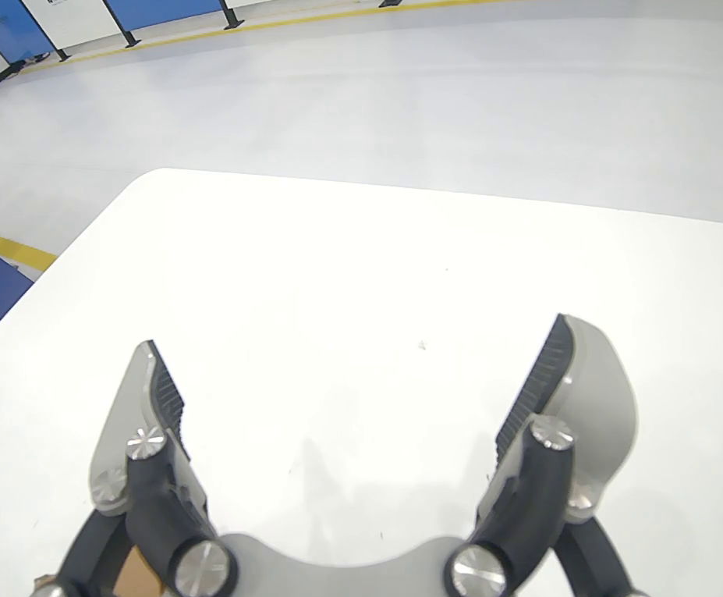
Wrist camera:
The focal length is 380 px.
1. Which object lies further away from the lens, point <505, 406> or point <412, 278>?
point <412, 278>
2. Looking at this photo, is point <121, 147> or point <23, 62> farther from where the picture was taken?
point <23, 62>
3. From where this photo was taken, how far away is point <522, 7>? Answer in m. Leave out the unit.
2.22
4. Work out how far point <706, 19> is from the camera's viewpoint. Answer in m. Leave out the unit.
1.76
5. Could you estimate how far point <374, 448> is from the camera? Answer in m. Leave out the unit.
0.26
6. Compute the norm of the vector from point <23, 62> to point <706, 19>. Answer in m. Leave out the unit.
6.86
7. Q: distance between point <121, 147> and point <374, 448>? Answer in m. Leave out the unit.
2.82
